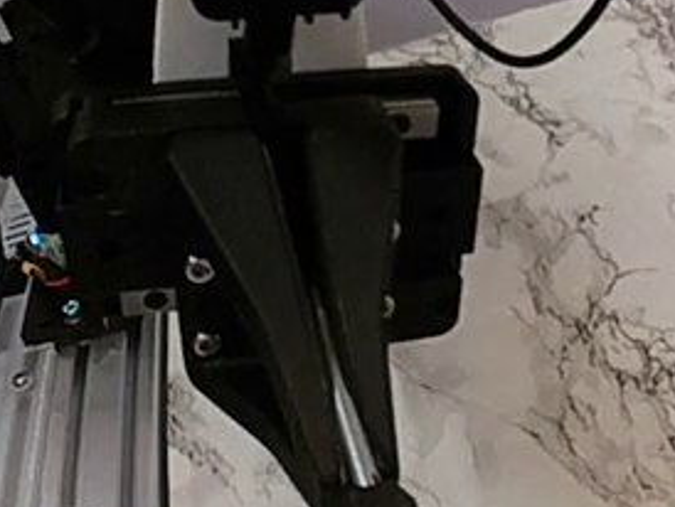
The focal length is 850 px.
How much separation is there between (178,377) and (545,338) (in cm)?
17.0

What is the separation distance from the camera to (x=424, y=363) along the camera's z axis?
1.202ft

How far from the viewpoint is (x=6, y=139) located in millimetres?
422

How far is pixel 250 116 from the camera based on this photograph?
0.18m

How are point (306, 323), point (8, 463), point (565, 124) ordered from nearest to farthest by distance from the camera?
point (306, 323), point (8, 463), point (565, 124)

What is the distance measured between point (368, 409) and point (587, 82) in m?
0.42

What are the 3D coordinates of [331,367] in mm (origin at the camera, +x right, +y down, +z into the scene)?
(-1, 20, 146)

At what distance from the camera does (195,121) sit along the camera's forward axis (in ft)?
0.58

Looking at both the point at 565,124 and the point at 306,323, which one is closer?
the point at 306,323

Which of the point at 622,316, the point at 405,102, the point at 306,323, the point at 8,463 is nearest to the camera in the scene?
the point at 306,323

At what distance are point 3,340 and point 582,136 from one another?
13.62 inches

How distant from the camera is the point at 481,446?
1.061 ft

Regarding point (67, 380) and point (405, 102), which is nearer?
point (405, 102)

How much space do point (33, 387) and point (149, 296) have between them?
235 millimetres

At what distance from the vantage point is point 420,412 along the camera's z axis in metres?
0.35

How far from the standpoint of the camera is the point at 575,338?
0.35 metres

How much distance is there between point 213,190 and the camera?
0.16 metres

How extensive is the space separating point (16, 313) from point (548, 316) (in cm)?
29.5

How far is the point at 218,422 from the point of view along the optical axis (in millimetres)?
370

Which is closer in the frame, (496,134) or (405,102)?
(405,102)

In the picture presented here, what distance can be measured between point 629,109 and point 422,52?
178 mm

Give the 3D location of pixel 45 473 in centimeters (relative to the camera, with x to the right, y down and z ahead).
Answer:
(-13.4, 10.3, 36.9)

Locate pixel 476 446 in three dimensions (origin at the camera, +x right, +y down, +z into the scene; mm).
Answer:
(53, 76, 324)
